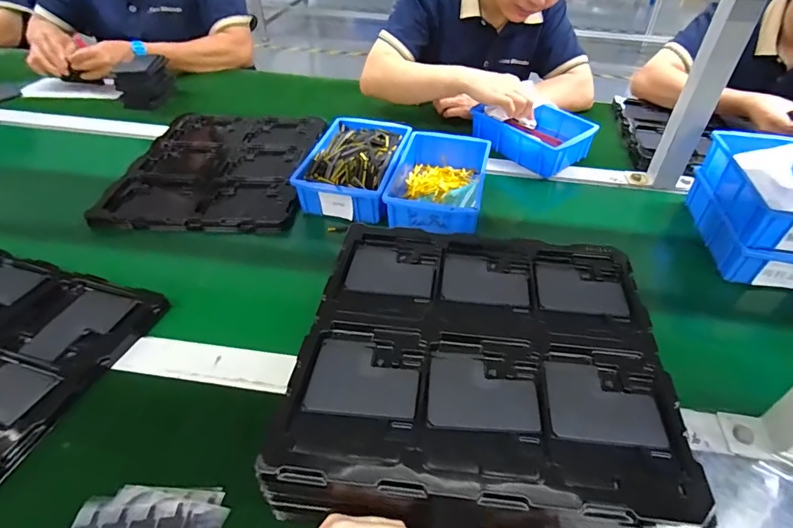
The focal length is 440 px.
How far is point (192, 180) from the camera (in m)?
0.733
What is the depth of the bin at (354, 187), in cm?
70.7
